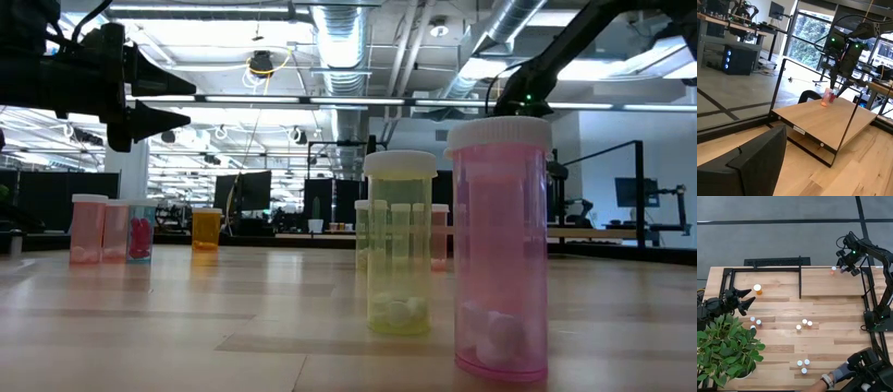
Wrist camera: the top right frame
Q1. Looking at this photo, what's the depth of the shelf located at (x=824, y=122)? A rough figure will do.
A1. 0.5 metres

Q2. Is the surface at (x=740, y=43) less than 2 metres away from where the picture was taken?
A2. no

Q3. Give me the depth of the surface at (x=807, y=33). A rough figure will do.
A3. 4.2 metres

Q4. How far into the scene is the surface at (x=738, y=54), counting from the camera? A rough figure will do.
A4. 3.0 metres

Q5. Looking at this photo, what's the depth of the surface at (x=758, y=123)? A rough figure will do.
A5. 0.5 metres

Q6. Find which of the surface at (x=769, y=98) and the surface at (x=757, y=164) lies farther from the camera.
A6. the surface at (x=769, y=98)

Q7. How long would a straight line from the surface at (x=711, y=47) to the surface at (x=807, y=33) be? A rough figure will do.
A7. 2.0 metres

